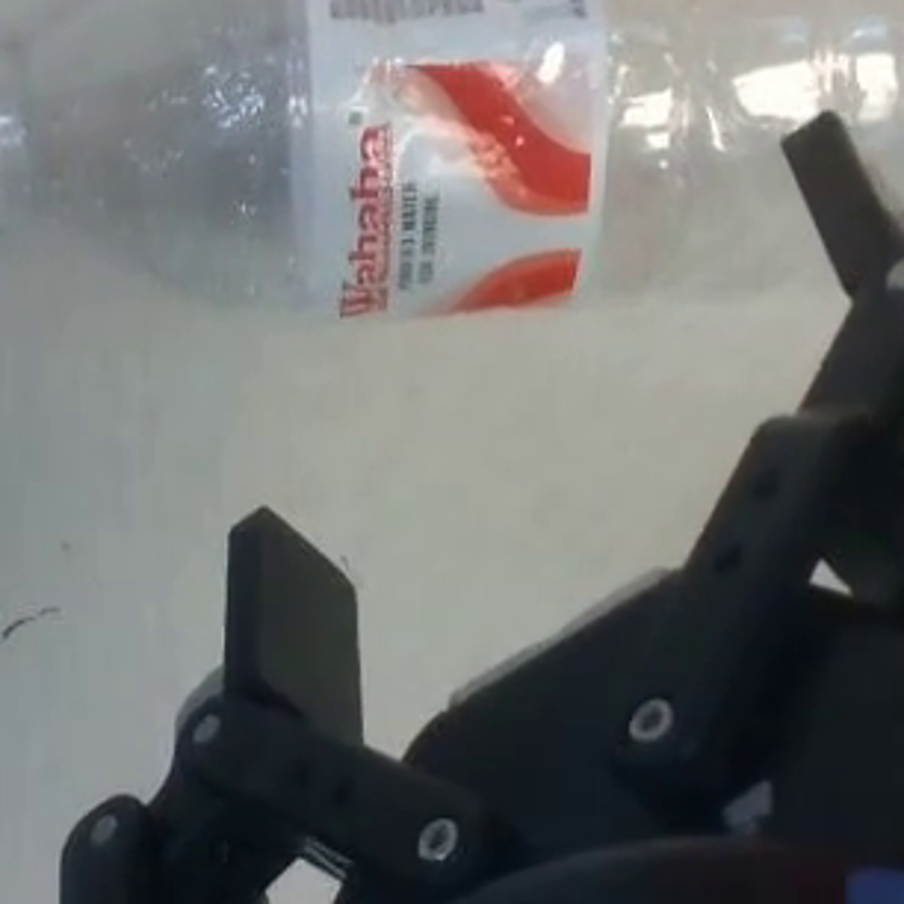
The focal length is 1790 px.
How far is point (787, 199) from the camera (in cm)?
30.2
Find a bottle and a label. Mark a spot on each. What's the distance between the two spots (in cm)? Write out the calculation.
Bottle: pixel (361, 107), depth ≈ 28.7 cm
Label: pixel (453, 143), depth ≈ 29.0 cm
Gap in the image plane ≈ 1.6 cm
Depth gap = 29.0 - 28.7 = 0.3 cm
Total distance = √(gap in the image plane² + depth gap²) = √(1.6² + 0.3²) = 1.6 cm
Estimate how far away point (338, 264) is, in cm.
30.3
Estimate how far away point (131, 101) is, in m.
0.292
